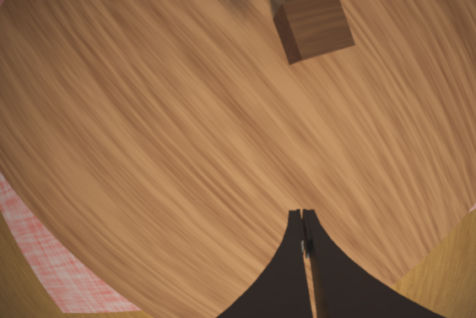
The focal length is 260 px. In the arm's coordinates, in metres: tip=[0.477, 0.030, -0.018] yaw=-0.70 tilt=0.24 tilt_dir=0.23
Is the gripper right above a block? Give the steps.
Block: pixel (312, 27)
Spot straight below the gripper: (270, 160)
Offset right in the picture ≈ 0.020 m
Offset up in the picture ≈ 0.078 m
Picture right, in the arm's axes = (cos(yaw), sin(yaw)) = (cos(-0.70), sin(-0.70)) = (0.765, -0.644)
Picture up, in the arm's axes = (-sin(yaw), cos(yaw)) = (0.644, 0.765)
Move = offset right × picture right + offset up × picture up = 0.020 × (0.765, -0.644) + 0.078 × (0.644, 0.765) = (0.066, 0.047) m
New position = tip + move = (0.477, 0.030) + (0.066, 0.047) = (0.543, 0.077) m
Distance to move = √(0.066² + 0.047²) = 0.081 m
Lined up (within 0.02 m)? 0.081 ≥ 0.02, so no
